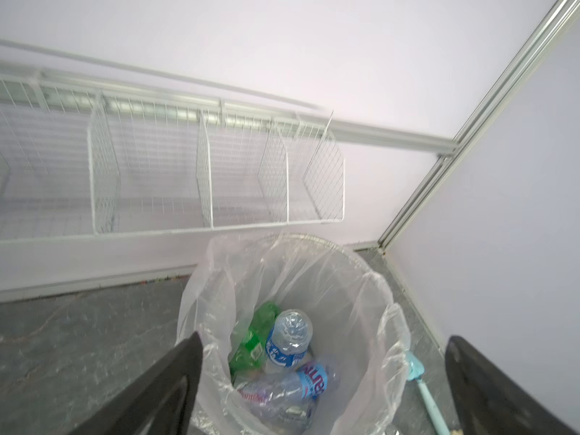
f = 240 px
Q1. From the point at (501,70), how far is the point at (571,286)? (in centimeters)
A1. Straight-line distance, the point at (501,70) to the point at (571,286): 48 cm.

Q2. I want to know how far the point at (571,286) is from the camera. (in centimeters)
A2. The range from the camera to the point at (571,286) is 45 cm.

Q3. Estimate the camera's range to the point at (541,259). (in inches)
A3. Along the camera's viewing axis, the point at (541,259) is 19 in out.

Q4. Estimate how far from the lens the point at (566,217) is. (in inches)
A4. The point at (566,217) sits 18 in from the camera.

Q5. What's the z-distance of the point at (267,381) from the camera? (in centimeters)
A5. The point at (267,381) lies at roughly 42 cm from the camera.

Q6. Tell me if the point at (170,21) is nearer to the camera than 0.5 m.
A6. Yes.

